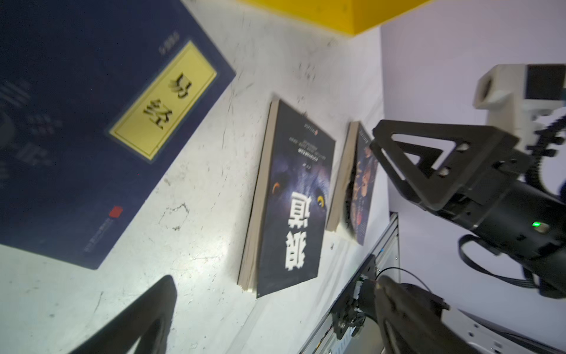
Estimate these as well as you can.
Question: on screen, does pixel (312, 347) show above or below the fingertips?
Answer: below

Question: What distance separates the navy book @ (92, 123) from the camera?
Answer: ~13.1 cm

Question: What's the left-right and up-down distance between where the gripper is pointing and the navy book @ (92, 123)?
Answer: left 12.0 cm and up 5.7 cm

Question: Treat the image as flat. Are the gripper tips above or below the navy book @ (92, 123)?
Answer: below

